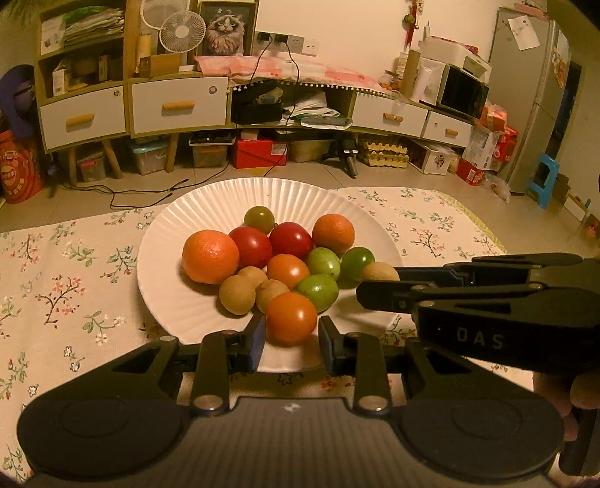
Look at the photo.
- For a narrow frame that holds only half the photo, left or right, which half should go in so the part of the white plate seen at (182,305) is included?
Options: left | right
- left
- To protect a centred gripper from the white plate seen at (182,305), on which side should a bumper pad go, left or right?
Options: right | left
- left
